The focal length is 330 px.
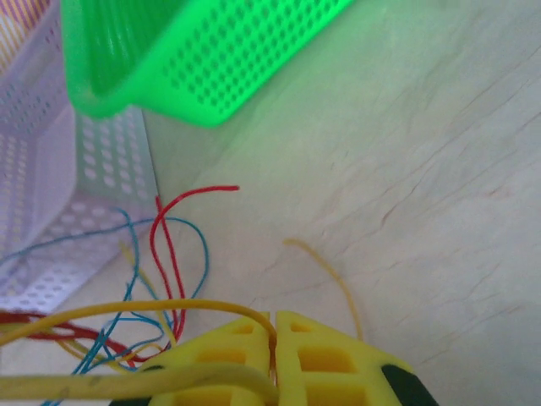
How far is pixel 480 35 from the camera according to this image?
0.575ft

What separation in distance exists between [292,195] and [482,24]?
140 mm

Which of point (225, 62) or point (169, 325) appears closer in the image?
point (225, 62)

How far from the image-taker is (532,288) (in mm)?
134

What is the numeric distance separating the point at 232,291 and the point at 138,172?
140 mm

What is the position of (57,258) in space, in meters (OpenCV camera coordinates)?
(-0.172, 0.045, 0.271)

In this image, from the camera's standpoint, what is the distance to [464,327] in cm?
14.3

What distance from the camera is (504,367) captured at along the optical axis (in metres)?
0.132

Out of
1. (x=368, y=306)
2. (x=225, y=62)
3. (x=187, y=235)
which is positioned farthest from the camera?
(x=187, y=235)

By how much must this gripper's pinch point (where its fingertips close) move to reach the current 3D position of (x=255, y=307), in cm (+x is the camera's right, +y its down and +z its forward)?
(-0.8, 2.9, 11.4)

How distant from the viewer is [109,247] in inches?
11.41

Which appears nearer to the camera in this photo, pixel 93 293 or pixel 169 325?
pixel 169 325

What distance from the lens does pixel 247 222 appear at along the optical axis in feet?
0.759

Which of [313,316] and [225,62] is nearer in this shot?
[313,316]

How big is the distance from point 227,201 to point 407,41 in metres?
0.157

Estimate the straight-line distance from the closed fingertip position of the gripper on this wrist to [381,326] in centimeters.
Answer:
9.2

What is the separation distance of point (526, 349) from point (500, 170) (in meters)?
0.077

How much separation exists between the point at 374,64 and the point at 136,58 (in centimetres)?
21.7

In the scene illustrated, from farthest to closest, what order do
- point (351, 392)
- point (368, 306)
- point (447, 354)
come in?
point (368, 306), point (447, 354), point (351, 392)

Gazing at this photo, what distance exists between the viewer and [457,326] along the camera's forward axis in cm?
14.4

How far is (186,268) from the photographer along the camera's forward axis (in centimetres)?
25.3

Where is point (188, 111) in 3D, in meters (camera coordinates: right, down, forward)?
(-0.055, -0.066, 0.236)

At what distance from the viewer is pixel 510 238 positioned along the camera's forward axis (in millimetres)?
143

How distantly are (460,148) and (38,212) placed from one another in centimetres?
49.1

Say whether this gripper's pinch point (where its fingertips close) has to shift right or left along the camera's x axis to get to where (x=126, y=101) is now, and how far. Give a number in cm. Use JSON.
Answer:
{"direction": "left", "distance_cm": 8.1}

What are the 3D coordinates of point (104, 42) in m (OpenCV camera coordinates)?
(-0.139, -0.139, 0.283)

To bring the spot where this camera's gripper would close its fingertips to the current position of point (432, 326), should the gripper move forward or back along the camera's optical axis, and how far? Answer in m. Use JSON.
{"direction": "forward", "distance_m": 0.057}
